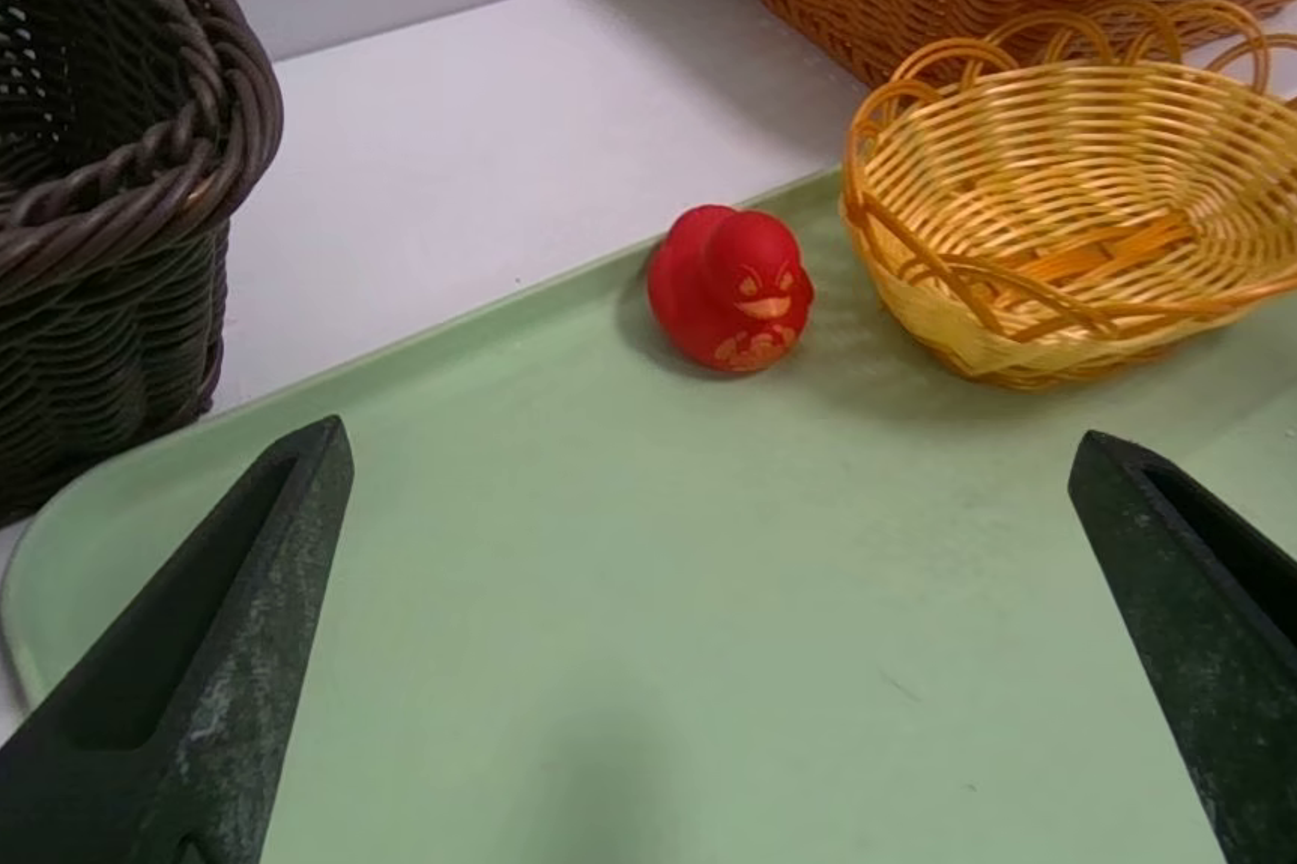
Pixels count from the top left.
What does the duck at (732,289) measure across?
(A) 0.6 in
(B) 1.9 in
(C) 1.3 in
(D) 0.9 in
Answer: B
hey which is further back, the yellow basket at (1117,238) or the tray at (651,720)
(A) the tray
(B) the yellow basket
Answer: B
camera to the duck at (732,289) distance pls
(A) 4.8 in
(B) 10.0 in
Answer: B
